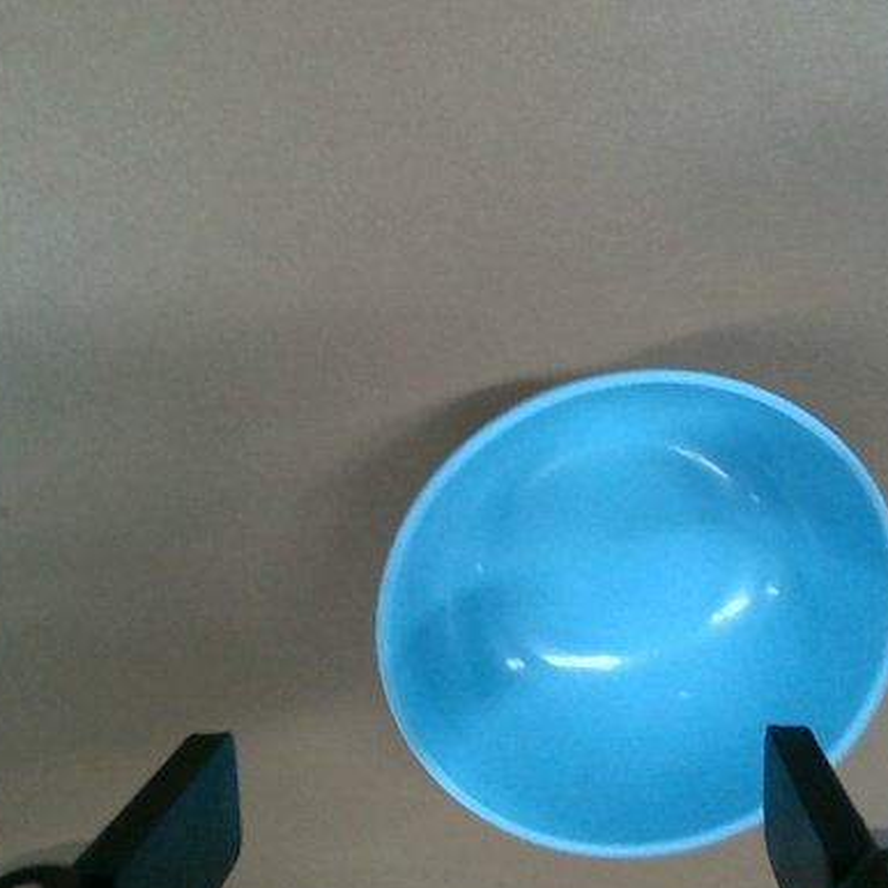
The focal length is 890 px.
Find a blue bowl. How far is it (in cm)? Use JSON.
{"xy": [649, 571], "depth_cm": 26.6}
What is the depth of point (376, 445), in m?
0.262
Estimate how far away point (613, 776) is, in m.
0.256
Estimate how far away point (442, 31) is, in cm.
23.6
